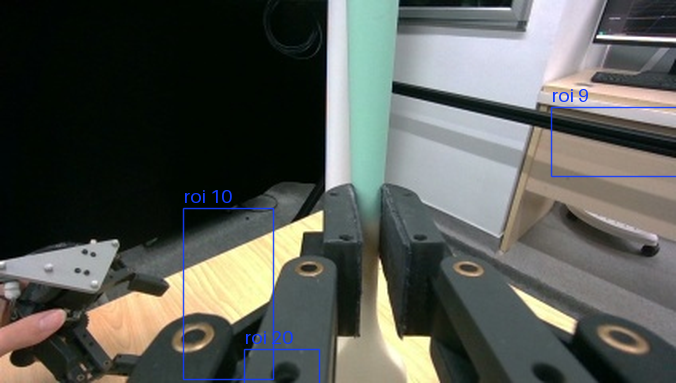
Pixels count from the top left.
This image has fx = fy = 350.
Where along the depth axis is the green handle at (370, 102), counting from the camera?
approximately 0.09 metres

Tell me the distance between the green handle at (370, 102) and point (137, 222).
approximately 1.54 metres

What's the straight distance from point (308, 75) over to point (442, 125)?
approximately 0.69 metres

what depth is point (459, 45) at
approximately 1.37 metres

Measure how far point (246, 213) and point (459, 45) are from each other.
approximately 1.24 metres

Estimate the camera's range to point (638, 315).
approximately 1.21 metres

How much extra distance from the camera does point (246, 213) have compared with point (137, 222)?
approximately 0.38 metres

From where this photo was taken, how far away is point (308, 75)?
approximately 1.70 metres

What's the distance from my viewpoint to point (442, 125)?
approximately 1.55 metres

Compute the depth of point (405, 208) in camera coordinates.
approximately 0.09 metres

